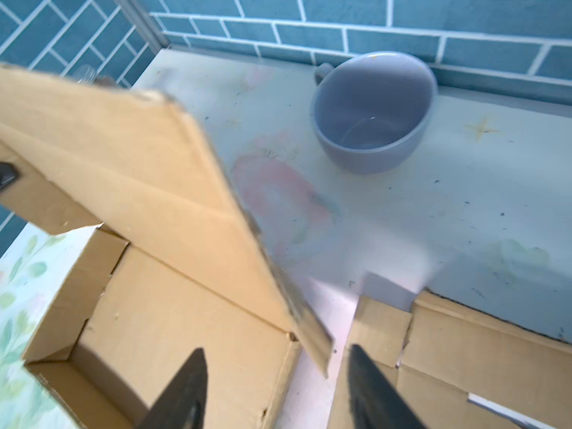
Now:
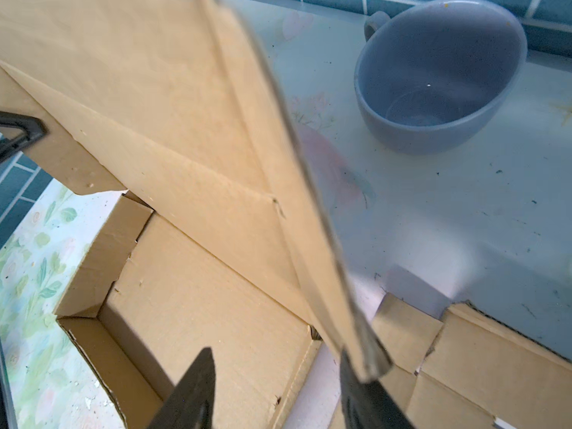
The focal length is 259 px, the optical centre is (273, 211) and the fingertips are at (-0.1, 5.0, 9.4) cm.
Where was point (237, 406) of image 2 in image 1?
[224, 425]
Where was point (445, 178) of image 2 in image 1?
[395, 191]
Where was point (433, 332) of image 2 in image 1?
[405, 325]
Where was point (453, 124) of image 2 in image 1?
[392, 145]
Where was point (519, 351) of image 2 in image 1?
[476, 328]
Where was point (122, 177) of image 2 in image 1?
[97, 211]
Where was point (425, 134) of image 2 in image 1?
[373, 155]
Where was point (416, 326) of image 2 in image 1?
[390, 321]
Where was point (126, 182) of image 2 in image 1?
[102, 215]
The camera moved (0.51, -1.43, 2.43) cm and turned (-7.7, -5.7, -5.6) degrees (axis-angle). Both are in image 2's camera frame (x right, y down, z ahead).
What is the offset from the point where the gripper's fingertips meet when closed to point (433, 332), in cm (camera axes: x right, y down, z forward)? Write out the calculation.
In image 1: (405, 325)
Lens distortion: small
Without the rotation = (405, 325) rotated by (7.7, 5.7, 5.6) degrees = (421, 304)
Parallax in y = 304 − 332 = -28 px
Pixels from centre = 304 − 211 = 93 px
Depth = (focal length × move down − pixels from centre × move ahead) / parallax = (259 × (-1.43) − 93 × 2.43) / (-28) = (-370.37 − 225.99) / (-28) = -596.36 / (-28) = 21.3 cm
Right of the camera ≈ 13.1 cm
Down from the camera ≈ 9.2 cm
Offset = (right, down, depth) − fingertips = (13.1, 9.2, 21.3) − (-0.1, 5.0, 9.4) = (13.2, 4.2, 11.9) cm
If I closed now, would that point be between the fingertips? no
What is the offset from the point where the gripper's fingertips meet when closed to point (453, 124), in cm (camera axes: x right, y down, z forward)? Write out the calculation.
In image 1: (392, 145)
Lens distortion: small
Without the rotation = (392, 145) rotated by (7.7, 5.7, 5.6) degrees = (439, 116)
Parallax in x = 439 − 453 = -14 px
Pixels from centre = 439 − 273 = 166 px
Depth = (focal length × move right − pixels from centre × move ahead) / parallax = (259 × 0.51 − 166 × 2.43) / (-14) = (132.09 − 403.38) / (-14) = -271.29 / (-14) = 19.4 cm
Right of the camera ≈ 13.5 cm
Down from the camera ≈ -6.1 cm
Offset = (right, down, depth) − fingertips = (13.5, -6.1, 19.4) − (-0.1, 5.0, 9.4) = (13.6, -11.1, 10.0) cm
If I closed now, would that point be between the fingertips? no
